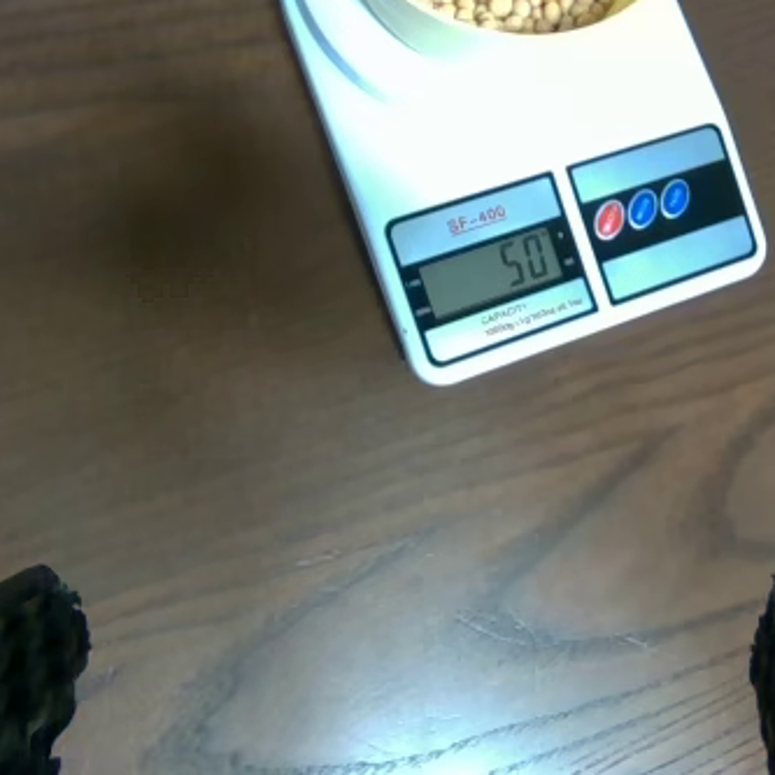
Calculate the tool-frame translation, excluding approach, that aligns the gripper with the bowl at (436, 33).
It's 0.2 centimeters to the right and 6.0 centimeters up.

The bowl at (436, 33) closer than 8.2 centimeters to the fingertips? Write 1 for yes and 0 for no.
0

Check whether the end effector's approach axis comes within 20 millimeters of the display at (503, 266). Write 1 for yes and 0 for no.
0

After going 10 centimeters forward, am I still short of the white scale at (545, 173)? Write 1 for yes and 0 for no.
1

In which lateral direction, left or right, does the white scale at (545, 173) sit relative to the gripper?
Right, as far as I can tell.

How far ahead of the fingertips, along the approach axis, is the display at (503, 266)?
The display at (503, 266): 19.3 centimeters.

